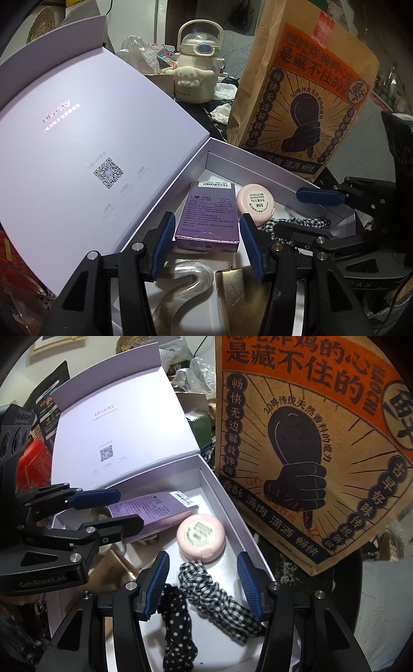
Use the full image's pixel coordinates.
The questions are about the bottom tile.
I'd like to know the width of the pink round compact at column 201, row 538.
0.048 metres
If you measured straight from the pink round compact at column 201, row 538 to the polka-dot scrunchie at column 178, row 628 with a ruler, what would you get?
0.087 metres
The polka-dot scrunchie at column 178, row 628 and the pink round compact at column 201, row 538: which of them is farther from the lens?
the pink round compact
